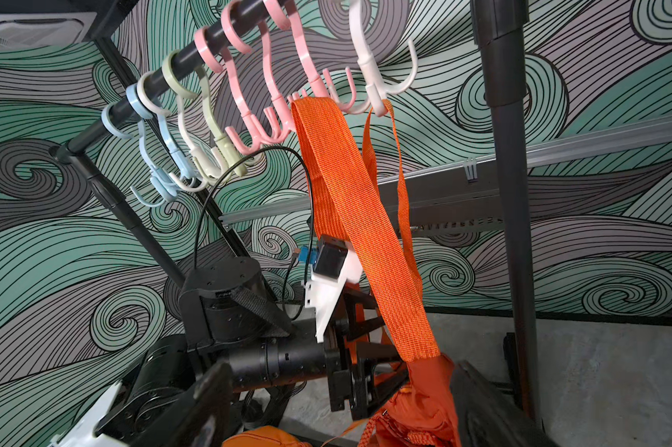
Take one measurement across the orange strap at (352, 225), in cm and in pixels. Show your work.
Real span ≈ 21.6 cm
Edge pixels: (297, 100), (412, 360)
Span in the image = √((412 - 297)² + (360 - 100)²) = 284 px
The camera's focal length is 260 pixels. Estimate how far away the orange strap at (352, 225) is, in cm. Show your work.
Distance from the camera = focal length × real span / span in the image = 260 × 21.6 / 284 = 19.8 cm
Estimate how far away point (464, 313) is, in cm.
71.3
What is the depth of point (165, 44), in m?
0.66
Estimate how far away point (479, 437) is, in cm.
8.0
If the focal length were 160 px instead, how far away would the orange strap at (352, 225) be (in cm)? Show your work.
Distance from the camera = focal length × real span / span in the image = 160 × 21.6 / 284 = 12.2 cm
